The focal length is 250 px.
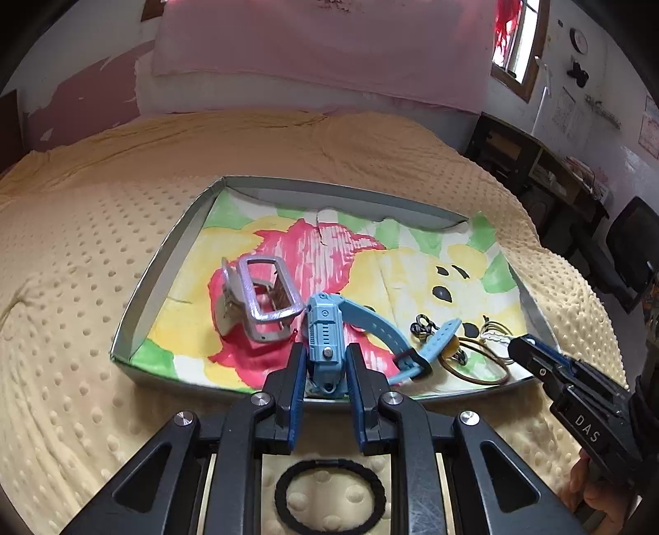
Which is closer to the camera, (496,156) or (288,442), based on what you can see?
(288,442)

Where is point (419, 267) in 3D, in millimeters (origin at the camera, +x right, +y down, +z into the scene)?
(98, -21, 252)

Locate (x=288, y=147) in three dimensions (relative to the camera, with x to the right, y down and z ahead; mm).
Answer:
(-101, -371, 596)

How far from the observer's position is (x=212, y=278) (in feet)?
0.643

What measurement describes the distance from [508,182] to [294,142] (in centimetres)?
80.8

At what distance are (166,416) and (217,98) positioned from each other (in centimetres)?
100.5

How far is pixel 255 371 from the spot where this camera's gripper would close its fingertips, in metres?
0.048

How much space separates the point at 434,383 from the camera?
0.512 ft

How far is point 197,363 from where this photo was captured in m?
0.140

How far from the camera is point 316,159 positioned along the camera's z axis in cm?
57.1

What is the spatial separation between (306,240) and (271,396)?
0.632 feet

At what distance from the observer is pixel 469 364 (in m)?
0.174

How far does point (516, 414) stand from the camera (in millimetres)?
142

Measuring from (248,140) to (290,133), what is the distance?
150 mm

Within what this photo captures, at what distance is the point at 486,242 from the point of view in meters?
0.283

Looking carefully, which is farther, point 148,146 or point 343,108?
point 343,108

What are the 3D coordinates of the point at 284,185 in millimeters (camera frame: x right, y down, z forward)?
(-50, -123, 287)

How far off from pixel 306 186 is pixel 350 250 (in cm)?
10.7

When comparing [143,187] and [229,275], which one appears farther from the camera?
[143,187]

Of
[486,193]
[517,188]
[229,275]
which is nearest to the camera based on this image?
[229,275]

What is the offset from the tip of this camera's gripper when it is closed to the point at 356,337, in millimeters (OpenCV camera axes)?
(22, 1, 49)

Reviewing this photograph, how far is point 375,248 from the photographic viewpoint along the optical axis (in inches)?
10.40

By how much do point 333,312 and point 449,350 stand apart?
95 millimetres

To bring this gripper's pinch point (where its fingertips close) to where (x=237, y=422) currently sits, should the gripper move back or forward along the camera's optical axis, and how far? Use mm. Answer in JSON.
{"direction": "back", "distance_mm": 67}

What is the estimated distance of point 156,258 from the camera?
15.9cm

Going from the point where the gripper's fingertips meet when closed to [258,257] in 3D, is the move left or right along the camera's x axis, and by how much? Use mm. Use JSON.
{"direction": "left", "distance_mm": 49}

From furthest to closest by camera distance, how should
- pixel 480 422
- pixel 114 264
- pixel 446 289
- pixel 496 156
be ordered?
pixel 496 156 → pixel 446 289 → pixel 114 264 → pixel 480 422
